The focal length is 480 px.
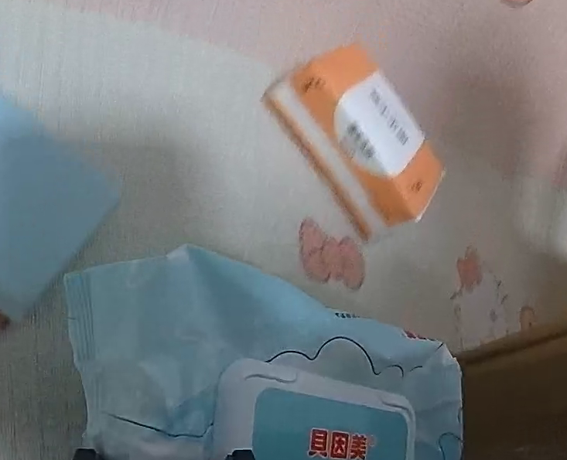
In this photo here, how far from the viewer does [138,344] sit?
12.7cm

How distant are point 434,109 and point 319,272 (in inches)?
9.01

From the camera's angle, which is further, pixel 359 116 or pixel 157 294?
pixel 359 116

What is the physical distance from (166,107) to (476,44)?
0.297 m

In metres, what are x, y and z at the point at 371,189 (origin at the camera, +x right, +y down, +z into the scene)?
(0.051, -0.024, 0.274)

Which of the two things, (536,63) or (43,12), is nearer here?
(43,12)

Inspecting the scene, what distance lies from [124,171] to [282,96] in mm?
116

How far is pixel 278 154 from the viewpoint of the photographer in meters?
0.279

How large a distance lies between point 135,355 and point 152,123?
13.6 cm

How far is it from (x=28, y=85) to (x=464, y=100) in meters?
0.368

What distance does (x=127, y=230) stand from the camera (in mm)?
195

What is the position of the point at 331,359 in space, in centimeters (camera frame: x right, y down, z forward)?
(1.6, 4.1, 14.8)

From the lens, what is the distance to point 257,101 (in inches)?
11.23

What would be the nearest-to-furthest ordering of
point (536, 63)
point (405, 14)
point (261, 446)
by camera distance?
point (261, 446) → point (405, 14) → point (536, 63)

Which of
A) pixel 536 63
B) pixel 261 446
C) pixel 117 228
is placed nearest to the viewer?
pixel 261 446

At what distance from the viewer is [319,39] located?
0.316 m

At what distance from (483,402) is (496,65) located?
0.998 feet

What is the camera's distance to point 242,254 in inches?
9.10

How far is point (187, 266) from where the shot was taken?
140mm

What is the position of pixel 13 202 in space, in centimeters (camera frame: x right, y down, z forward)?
(-10.0, -1.4, 16.0)

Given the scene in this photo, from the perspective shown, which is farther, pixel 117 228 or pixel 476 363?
pixel 476 363

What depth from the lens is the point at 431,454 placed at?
15.8 centimetres

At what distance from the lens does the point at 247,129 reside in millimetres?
270
